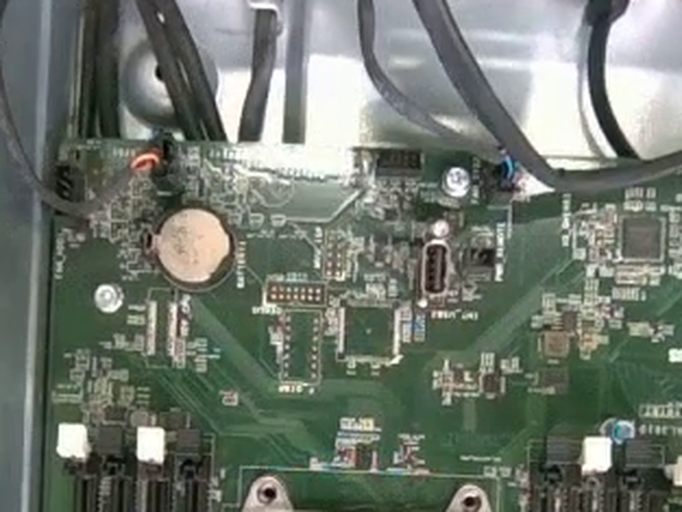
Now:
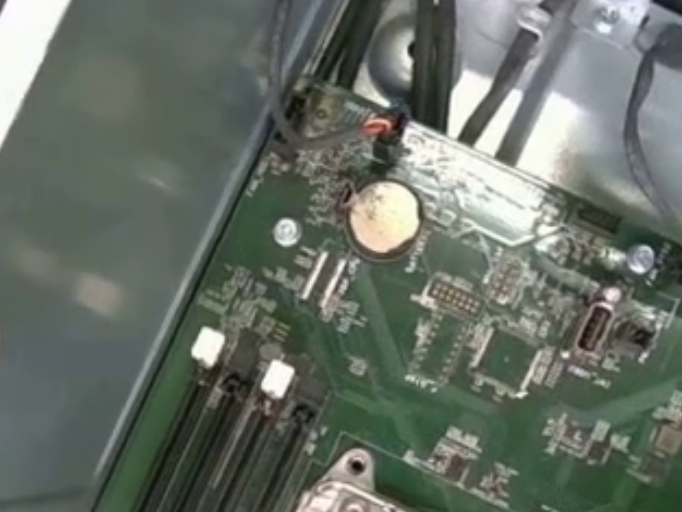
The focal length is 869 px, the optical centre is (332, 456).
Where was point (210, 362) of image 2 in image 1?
[83, 455]
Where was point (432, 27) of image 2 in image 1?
[169, 44]
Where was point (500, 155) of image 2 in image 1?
[286, 139]
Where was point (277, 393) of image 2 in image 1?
[157, 458]
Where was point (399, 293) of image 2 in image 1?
[240, 311]
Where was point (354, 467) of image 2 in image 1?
[265, 496]
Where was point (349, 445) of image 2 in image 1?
[253, 476]
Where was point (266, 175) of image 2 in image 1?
[67, 251]
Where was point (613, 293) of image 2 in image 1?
[440, 226]
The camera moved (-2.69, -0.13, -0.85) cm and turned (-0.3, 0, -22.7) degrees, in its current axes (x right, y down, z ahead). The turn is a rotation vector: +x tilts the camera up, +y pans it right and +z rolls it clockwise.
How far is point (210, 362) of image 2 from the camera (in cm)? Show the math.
Match in image 1: (83, 455)
Lens distortion: small
Without the rotation = (83, 455) rotated by (0.3, 0, 22.7) degrees = (103, 355)
Shift in x = 103 - 210 = -107 px
Pixels from centre = 103 - 332 = -229 px
Depth = (focal length * move right - pixels from centre * move ahead) / shift = (869 * (-2.69) - (-229) * (-0.85)) / (-107) = (-2337.61 - 194.65) / (-107) = -2532.26 / (-107) = 23.7 cm
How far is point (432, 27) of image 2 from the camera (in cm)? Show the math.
Match in image 1: (169, 44)
Lens distortion: small
Without the rotation = (169, 44) rotated by (0.3, 0, 22.7) degrees = (342, 7)
Shift in x = 342 - 432 = -90 px
Pixels from centre = 342 - 332 = 10 px
Depth = (focal length * move right - pixels from centre * move ahead) / shift = (869 * (-2.69) - 10 * (-0.85)) / (-90) = (-2337.61 - (-8.5)) / (-90) = -2329.11 / (-90) = 25.9 cm
